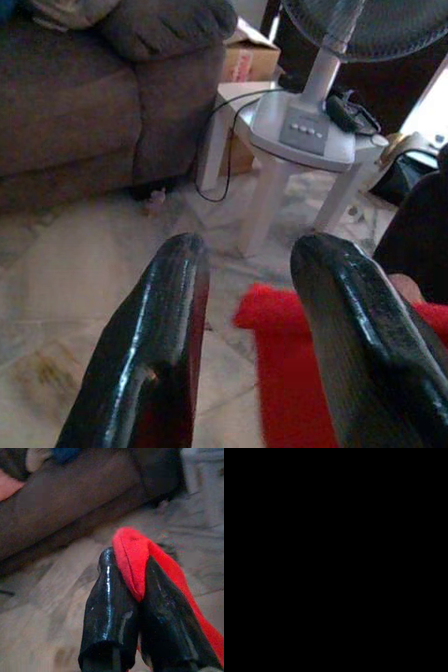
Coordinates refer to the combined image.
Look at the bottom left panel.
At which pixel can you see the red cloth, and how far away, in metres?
(135,557), 0.068 metres

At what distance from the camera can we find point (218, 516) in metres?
0.85

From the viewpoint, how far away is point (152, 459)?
2.846 feet

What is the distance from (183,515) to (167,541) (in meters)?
0.17

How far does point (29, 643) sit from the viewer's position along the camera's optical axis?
37.92 inches

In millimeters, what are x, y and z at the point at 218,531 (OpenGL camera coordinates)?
(491, 131, -875)

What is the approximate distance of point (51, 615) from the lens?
100.8 cm

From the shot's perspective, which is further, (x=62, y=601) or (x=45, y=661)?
(x=62, y=601)

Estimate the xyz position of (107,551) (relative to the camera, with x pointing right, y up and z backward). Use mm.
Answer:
(-2, 3, -76)

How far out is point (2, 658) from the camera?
98.6 cm

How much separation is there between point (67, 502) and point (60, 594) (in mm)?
503

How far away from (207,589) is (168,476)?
57.0cm

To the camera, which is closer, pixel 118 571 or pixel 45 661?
pixel 118 571

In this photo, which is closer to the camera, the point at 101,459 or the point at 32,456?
the point at 101,459

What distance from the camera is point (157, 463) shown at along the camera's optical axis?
0.88 m

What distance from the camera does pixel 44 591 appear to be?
113.6cm

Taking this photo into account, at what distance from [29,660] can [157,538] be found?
34.34 inches

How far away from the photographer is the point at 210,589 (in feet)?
2.55
